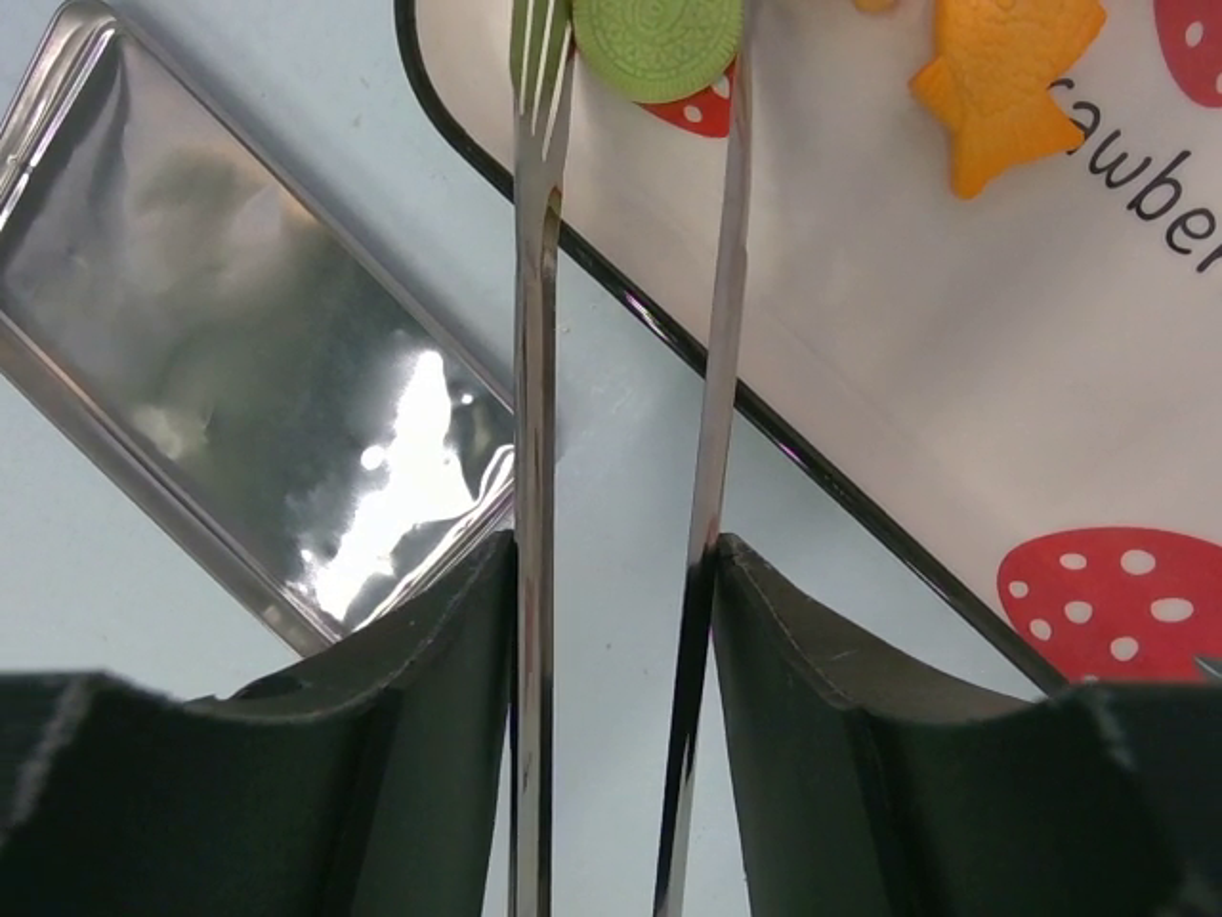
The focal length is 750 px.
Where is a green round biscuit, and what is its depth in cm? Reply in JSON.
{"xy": [650, 39], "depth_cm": 18.5}
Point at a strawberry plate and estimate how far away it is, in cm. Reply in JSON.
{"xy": [917, 383], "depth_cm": 19.9}
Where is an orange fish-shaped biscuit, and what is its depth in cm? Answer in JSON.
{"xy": [1003, 86], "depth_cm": 16.7}
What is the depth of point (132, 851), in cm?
3.9
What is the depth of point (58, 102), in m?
0.229
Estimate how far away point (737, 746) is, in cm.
12.0
